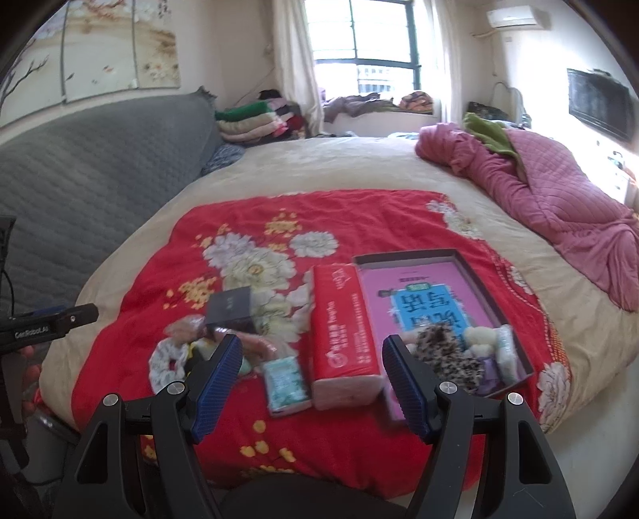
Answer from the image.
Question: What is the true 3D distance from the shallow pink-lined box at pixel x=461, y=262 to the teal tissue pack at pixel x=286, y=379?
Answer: 393 millimeters

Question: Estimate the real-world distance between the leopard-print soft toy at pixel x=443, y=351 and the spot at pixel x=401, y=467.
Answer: 148 millimeters

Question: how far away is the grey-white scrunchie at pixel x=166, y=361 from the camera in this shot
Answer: 325 millimeters

